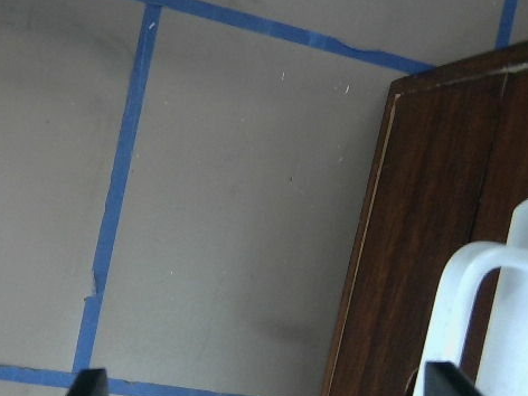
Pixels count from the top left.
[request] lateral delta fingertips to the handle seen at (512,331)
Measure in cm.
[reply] Right: 9.4 cm
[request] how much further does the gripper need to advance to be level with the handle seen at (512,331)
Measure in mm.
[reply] ~29 mm
